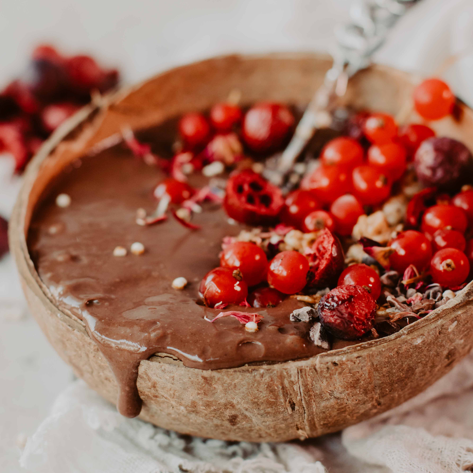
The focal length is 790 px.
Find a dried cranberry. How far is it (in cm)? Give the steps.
Location: (252, 199)
Edge pixels: (226, 184), (278, 214)
Size in the image = √((278 - 226)² + (214 - 184)²) = 60 px
True size ≈ 1.5 cm
Depth = focal length × true size / size in the image = 790 × 1.5 / 60 = 19.8 cm
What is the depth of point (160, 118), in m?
0.236
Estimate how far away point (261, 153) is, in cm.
22.6
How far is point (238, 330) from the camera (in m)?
0.168
